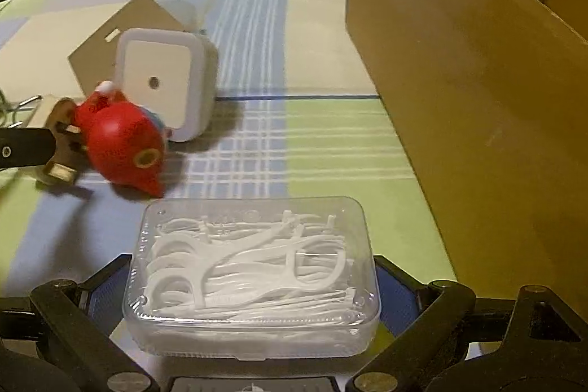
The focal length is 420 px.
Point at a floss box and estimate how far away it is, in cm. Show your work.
Position in the image: (229, 278)
Edge pixels: (127, 280), (376, 277)
Size in the image = √((376 - 127)² + (280 - 277)²) = 249 px
True size ≈ 7.3 cm
Distance = focal length × true size / size in the image = 420 × 7.3 / 249 = 12.3 cm
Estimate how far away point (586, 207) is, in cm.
8.5
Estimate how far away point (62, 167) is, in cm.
22.0
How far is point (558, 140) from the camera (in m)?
0.095
